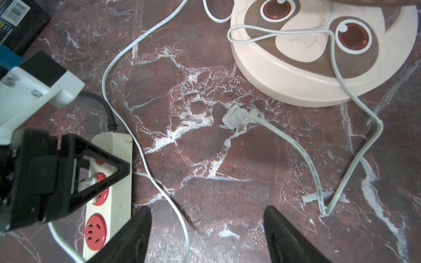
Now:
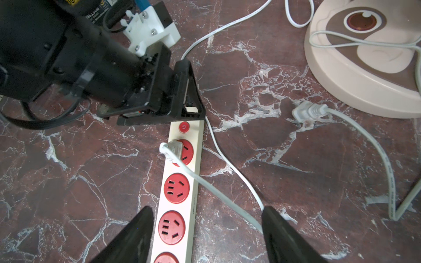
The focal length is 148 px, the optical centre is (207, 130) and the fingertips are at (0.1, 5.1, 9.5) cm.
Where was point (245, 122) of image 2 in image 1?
[178, 136]
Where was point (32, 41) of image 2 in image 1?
out of view
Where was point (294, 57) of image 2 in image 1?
[221, 55]
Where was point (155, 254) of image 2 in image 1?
out of view
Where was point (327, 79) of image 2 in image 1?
[252, 77]
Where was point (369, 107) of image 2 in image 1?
[295, 100]
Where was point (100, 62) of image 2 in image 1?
out of view
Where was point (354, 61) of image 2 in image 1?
[274, 54]
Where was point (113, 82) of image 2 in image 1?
out of view
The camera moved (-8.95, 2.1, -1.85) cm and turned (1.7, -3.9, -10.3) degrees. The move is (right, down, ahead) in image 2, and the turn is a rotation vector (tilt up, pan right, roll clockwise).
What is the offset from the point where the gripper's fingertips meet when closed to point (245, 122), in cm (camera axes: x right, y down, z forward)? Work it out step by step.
Match in image 1: (178, 136)
Lens distortion: small
Corrected for the turn = (178, 136) rotated by (-1.7, 3.9, 10.3) degrees = (187, 136)
Shift in x = 187 − 245 = -58 px
Pixels from centre = 187 − 207 = -20 px
Depth = (focal length × move right − pixels from centre × move ahead) / shift = (148 × (-8.95) − (-20) × (-1.85)) / (-58) = (-1324.6 − 37) / (-58) = -1361.6 / (-58) = 23.5 cm
Right of the camera = (x − centre x) × depth / focal length = (245 − 207) × 23.5 / 148 = 6.0 cm
Down from the camera = (y − centre y) × depth / focal length = (122 − 130) × 23.5 / 148 = -1.3 cm
Offset = (right, down, depth) − fingertips = (6.0, -1.3, 23.5) − (0.1, 5.1, 9.5) = (5.9, -6.4, 14.0) cm
If I closed now, would that point be between the fingertips? no
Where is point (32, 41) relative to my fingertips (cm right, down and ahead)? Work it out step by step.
Match in image 1: out of view, so can't triangulate
Estimated depth ≈ 10.2 cm
Right of the camera ≈ -12.1 cm
Down from the camera ≈ -5.8 cm
Offset = (right, down, depth) − fingertips = (-12.1, -5.8, 10.2) − (0.1, 5.1, 9.5) = (-12.2, -10.9, 0.7) cm
If I closed now, would that point be between the fingertips? no
